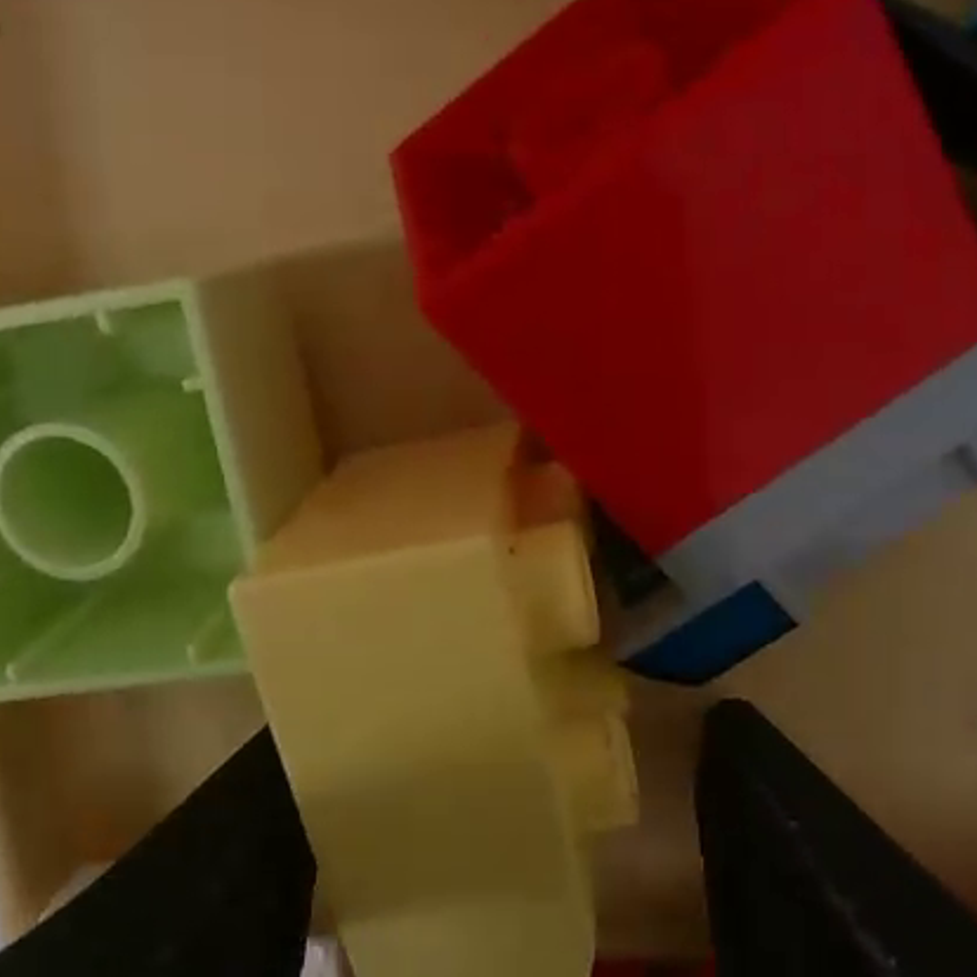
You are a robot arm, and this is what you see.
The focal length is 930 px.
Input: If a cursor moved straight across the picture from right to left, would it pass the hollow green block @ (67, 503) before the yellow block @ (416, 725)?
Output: no
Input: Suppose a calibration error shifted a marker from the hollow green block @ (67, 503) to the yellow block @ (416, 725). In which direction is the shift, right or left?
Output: right
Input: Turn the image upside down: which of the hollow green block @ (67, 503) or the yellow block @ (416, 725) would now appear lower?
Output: the hollow green block
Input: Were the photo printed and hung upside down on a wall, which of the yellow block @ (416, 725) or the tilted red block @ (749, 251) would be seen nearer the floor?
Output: the tilted red block
